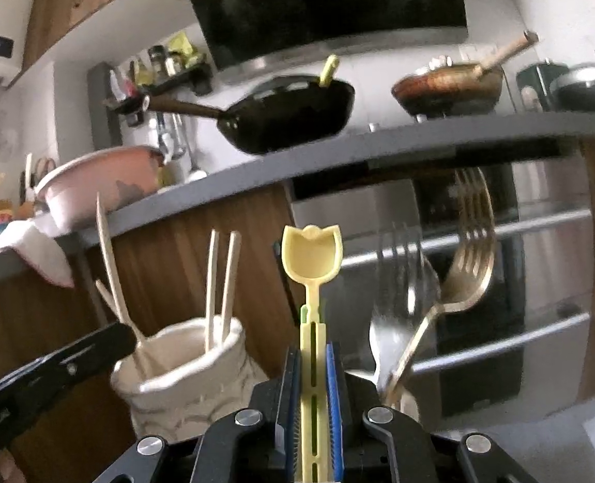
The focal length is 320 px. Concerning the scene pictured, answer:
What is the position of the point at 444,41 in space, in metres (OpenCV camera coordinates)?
(0.511, -0.747, 0.903)

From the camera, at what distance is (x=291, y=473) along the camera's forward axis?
0.061 metres

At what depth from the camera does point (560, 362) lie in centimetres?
48.3

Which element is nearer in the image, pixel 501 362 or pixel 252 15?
pixel 501 362

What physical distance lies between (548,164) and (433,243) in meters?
0.291

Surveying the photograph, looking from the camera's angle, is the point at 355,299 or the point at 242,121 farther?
the point at 242,121

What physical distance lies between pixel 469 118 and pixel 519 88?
0.751 m

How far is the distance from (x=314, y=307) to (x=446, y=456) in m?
0.082

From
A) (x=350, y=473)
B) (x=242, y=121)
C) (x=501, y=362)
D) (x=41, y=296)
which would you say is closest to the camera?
(x=350, y=473)

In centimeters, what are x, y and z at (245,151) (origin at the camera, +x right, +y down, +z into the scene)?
(-13.1, -22.8, 77.2)

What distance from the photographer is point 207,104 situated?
1.071m

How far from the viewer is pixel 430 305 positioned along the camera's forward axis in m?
0.124

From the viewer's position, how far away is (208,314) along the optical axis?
18.4 cm

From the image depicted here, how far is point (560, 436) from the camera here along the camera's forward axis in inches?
5.81

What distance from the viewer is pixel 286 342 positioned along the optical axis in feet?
1.814

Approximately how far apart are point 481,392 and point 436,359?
163mm

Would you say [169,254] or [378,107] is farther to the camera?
[378,107]

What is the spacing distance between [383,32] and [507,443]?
1.141 m

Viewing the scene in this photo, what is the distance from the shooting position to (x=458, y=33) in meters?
0.851

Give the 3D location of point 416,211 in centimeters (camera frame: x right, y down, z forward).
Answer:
(19.2, -5.3, 49.2)

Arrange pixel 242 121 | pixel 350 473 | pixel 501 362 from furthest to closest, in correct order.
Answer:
pixel 242 121 > pixel 501 362 > pixel 350 473

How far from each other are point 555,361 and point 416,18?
1.100 meters

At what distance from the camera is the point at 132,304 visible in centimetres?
59.2
